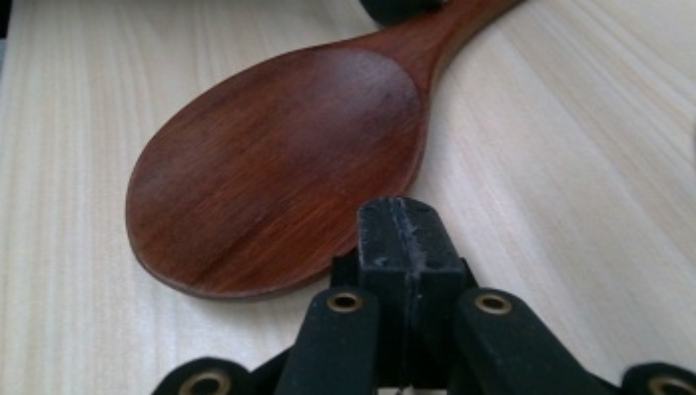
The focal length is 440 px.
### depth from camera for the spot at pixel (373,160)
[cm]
~11.7 cm.

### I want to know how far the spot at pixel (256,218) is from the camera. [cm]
~11.4 cm.

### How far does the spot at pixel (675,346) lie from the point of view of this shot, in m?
~0.097 m.

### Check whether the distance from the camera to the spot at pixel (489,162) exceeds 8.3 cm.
Yep.

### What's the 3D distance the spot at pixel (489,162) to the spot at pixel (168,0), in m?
~0.151 m.

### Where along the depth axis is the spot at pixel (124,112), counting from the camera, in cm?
~15.4 cm.

